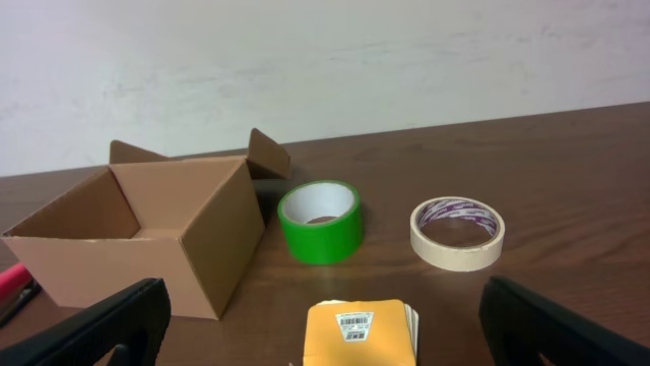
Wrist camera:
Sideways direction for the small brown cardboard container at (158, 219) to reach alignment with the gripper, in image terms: right.
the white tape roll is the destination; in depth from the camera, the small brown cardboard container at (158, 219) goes closer
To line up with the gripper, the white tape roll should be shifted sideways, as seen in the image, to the left.
